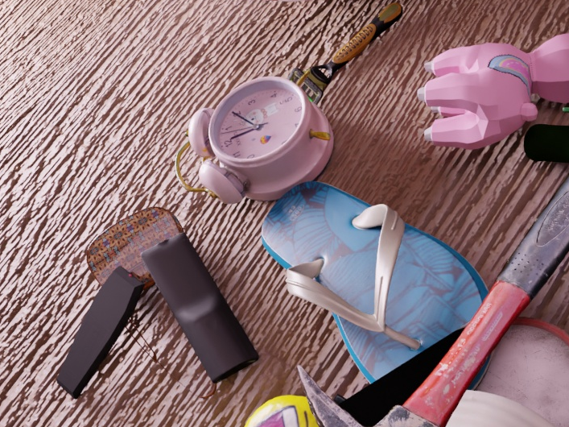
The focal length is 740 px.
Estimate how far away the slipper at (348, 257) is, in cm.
58.7
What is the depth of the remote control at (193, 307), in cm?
64.8
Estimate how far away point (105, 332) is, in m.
0.658
